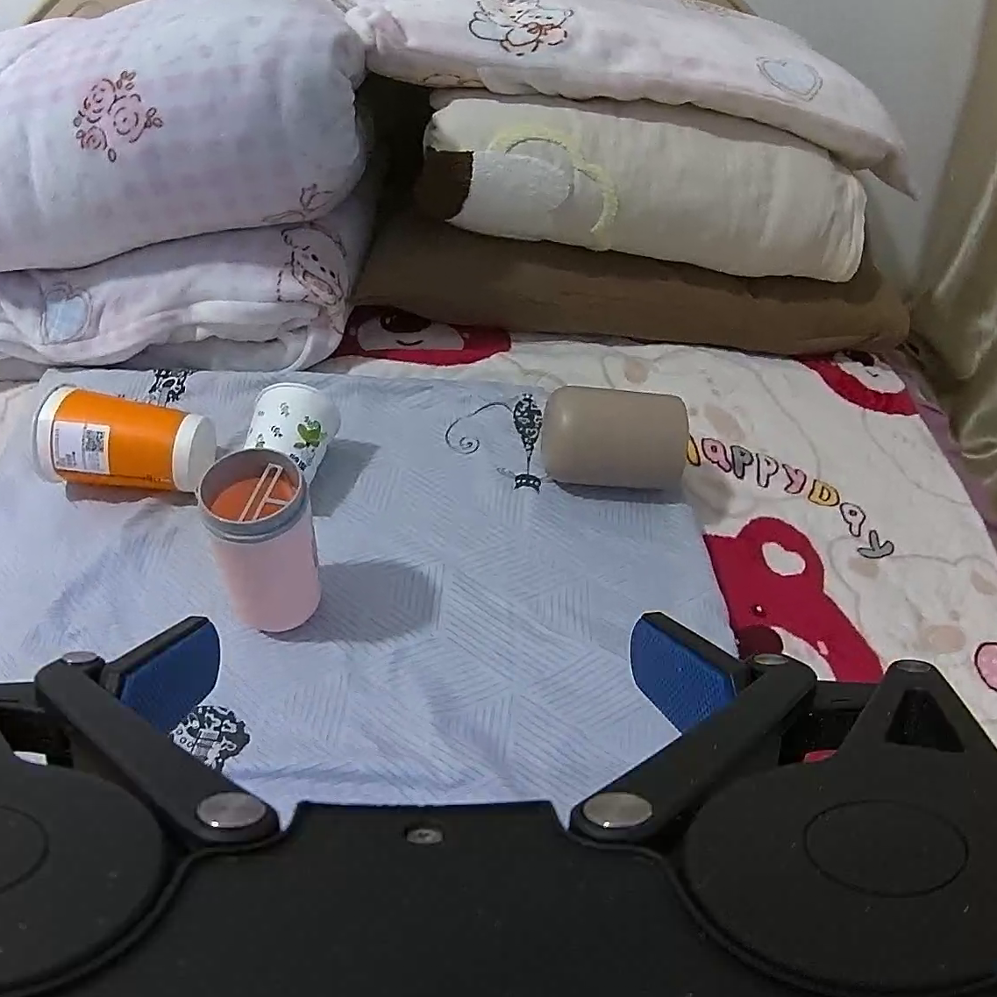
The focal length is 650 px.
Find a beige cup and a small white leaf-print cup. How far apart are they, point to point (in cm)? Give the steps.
Beige cup: at (616, 436), depth ≈ 46.5 cm
Small white leaf-print cup: at (292, 426), depth ≈ 47.0 cm
Difference in the image plane ≈ 23.7 cm
Depth difference = 47.0 − 46.5 = 0.5 cm
Total distance = √(difference in the image plane² + depth difference²) = √(23.7² + 0.5²) = 23.7 cm
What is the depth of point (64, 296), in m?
0.569
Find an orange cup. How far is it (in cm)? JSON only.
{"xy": [122, 440], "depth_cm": 45.0}
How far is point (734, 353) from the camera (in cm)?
66.7
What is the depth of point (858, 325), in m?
0.623
